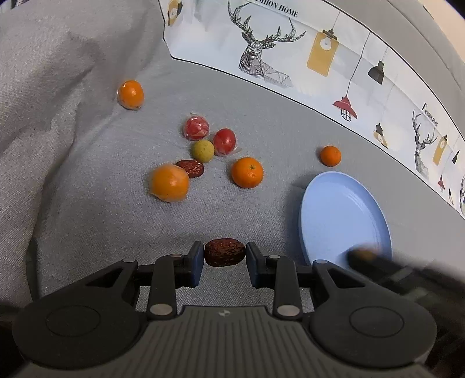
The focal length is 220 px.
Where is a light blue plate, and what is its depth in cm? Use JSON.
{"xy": [339, 217], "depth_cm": 29.3}
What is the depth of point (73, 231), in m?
0.177
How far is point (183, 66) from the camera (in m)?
0.341
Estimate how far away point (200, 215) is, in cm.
23.3
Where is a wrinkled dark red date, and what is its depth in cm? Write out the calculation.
Location: (194, 168)
Edges: (184, 160), (200, 175)
Size in pixels = √((200 - 184)² + (175 - 160)²) = 22 px
Actual size ≈ 2.5 cm
Depth = focal length × actual size / size in pixels = 220 × 2.5 / 22 = 25.0 cm
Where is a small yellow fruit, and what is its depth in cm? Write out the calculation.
Location: (202, 150)
Edges: (192, 146), (213, 155)
Size in pixels = √((213 - 192)² + (155 - 146)²) = 23 px
Actual size ≈ 2.7 cm
Depth = focal length × actual size / size in pixels = 220 × 2.7 / 23 = 25.8 cm
